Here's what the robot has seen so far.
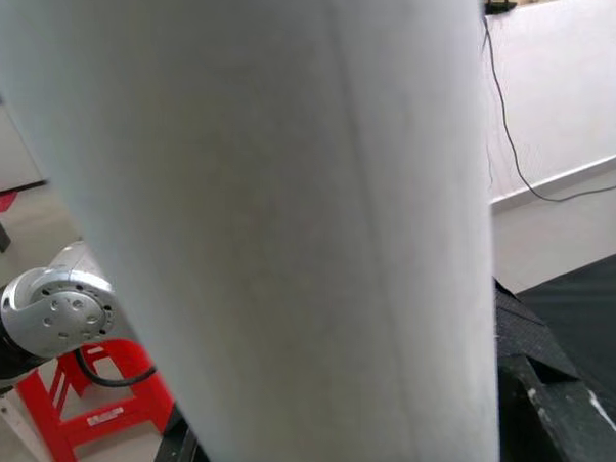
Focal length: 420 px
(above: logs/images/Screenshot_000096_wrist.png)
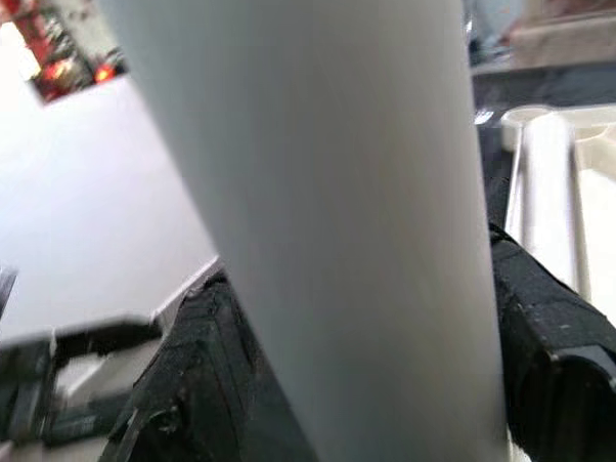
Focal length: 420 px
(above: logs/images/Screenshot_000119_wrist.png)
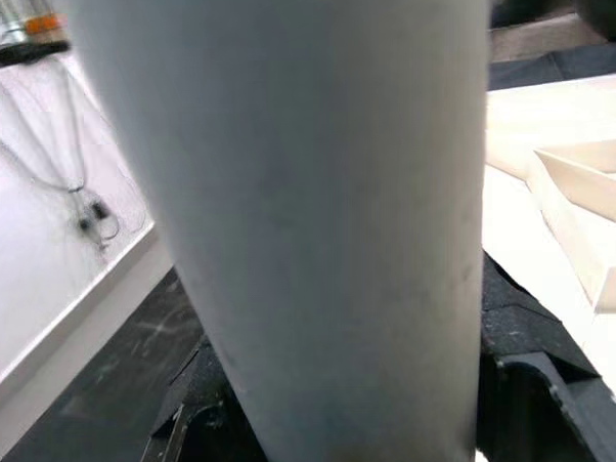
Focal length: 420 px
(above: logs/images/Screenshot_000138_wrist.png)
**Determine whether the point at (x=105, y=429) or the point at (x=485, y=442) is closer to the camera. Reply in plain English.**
I'd say the point at (x=485, y=442).

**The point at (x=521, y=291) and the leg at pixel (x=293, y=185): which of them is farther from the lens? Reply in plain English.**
The point at (x=521, y=291) sits farther back.

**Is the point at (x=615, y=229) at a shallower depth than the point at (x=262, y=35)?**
nope

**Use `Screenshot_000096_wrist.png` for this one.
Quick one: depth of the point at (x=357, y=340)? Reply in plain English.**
55 mm from the camera.

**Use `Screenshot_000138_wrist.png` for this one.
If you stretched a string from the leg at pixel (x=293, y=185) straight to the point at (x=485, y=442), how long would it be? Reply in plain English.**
That's roughly 55 mm.

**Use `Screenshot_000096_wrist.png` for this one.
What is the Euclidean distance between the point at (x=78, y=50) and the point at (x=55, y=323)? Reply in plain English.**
Estimated: 285 mm.

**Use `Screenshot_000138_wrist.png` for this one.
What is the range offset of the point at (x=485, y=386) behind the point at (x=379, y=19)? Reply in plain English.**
The point at (x=485, y=386) sits 26 mm further back.

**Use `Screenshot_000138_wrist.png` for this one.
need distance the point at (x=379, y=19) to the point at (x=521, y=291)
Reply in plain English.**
Close to 54 mm.

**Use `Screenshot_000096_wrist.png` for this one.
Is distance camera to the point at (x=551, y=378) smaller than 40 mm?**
nope

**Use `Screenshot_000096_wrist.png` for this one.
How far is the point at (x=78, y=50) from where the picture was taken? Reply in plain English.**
It's 41 mm away.

